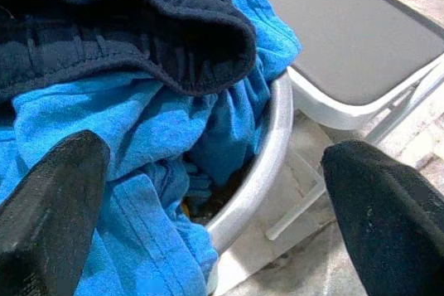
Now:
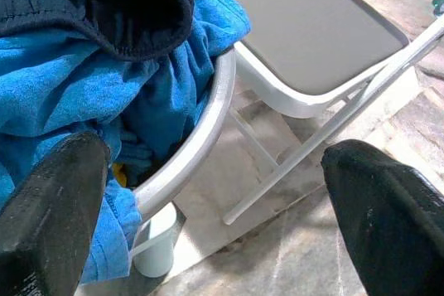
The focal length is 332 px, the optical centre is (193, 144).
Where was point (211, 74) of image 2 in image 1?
[267, 99]
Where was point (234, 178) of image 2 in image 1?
[274, 192]
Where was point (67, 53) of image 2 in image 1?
[135, 95]
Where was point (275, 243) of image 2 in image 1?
[323, 257]
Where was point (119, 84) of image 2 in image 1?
[186, 121]
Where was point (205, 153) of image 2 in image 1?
[270, 182]
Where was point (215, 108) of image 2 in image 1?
[277, 134]
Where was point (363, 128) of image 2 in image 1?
[407, 132]
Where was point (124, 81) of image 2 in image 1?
[190, 118]
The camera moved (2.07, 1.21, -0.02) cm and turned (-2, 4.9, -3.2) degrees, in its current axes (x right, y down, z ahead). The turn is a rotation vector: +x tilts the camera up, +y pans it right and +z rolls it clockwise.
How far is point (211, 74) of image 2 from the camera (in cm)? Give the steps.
In image 1: (267, 99)
Lens distortion: small
Without the rotation = (267, 99) rotated by (2, -4.9, 3.2) degrees = (241, 91)
Shift in x = 241 - 211 = 30 px
Pixels from centre = 241 - 193 = 48 px
Depth = (focal length · move right - pixels from centre · move ahead) / shift = (332 · 2.07 - 48 · (-0.02)) / 30 = (687.24 - (-0.96)) / 30 = 688.2 / 30 = 22.9 cm
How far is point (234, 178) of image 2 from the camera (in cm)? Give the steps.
In image 1: (274, 192)
Lens distortion: small
Without the rotation = (274, 192) rotated by (2, -4.9, 3.2) degrees = (242, 183)
Shift in x = 242 - 234 = 8 px, too small to triangulate
Depth ≈ 88.6 cm
